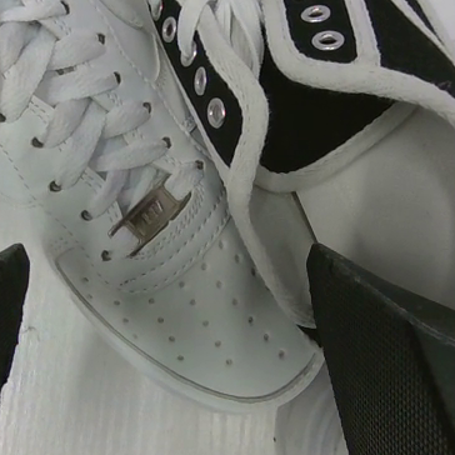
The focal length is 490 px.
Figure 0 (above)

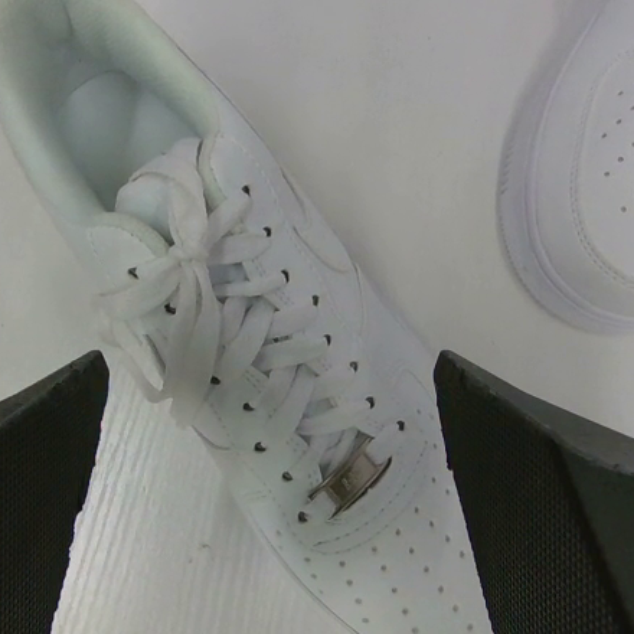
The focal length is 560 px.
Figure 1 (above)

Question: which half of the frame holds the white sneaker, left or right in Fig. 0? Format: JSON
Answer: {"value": "left"}

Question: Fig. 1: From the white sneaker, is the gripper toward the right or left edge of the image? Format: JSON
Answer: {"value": "left"}

